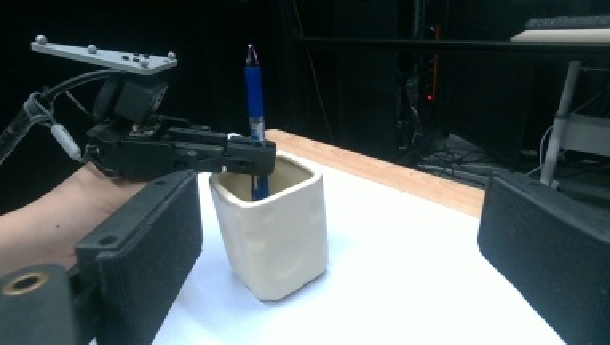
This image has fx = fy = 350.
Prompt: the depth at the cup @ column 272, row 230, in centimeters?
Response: Maybe 27.7 cm.

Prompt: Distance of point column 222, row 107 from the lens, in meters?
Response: The camera is 1.539 m from point column 222, row 107.

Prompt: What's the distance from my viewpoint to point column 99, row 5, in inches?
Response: I'd say 43.2 in.

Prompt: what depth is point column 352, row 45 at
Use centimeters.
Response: It's roughly 130.7 cm from the lens.

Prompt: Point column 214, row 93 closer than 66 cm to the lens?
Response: nope

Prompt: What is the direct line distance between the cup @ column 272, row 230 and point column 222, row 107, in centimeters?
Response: The distance is about 134.9 cm.

